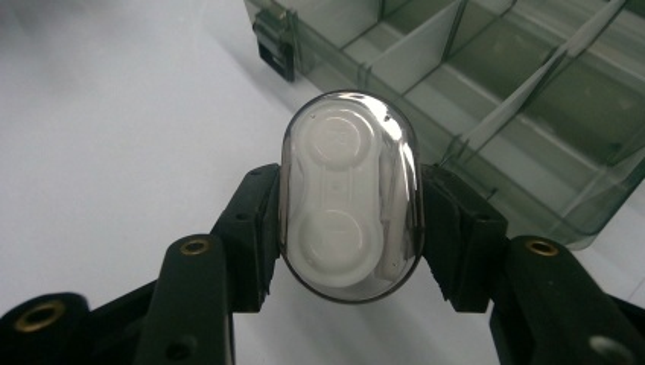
From the lens, the small oval case is about 0.08 metres away.
Edge to edge, the small oval case spans 0.04 metres.
